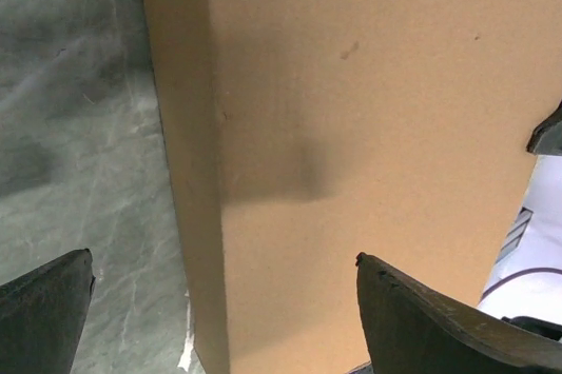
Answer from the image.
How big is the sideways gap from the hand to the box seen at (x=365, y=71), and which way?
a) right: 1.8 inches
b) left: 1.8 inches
a) right: 1.8 inches

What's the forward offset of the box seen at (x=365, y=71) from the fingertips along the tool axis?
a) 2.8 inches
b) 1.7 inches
b) 1.7 inches

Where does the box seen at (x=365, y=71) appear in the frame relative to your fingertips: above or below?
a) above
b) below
a) above

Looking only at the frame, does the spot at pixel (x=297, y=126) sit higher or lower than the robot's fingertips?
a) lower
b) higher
b) higher

